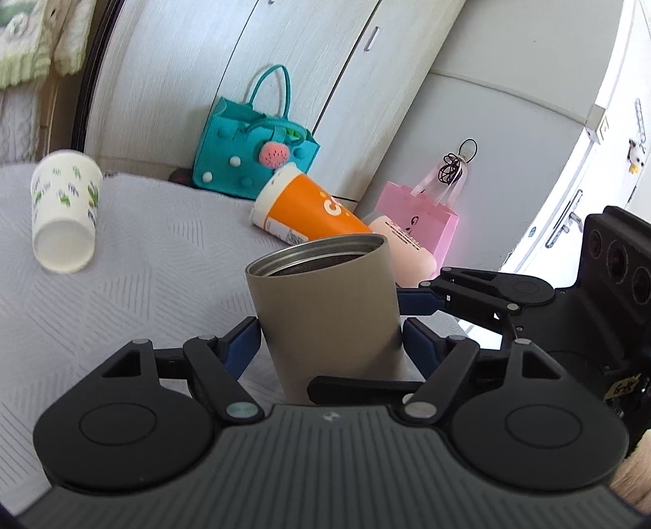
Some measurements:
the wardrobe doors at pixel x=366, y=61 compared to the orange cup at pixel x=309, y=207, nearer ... The orange cup.
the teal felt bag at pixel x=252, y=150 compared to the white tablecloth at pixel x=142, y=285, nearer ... The white tablecloth.
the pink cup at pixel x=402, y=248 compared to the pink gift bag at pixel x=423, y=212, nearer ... The pink cup.
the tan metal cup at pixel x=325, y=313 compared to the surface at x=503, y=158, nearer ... The tan metal cup at pixel x=325, y=313.
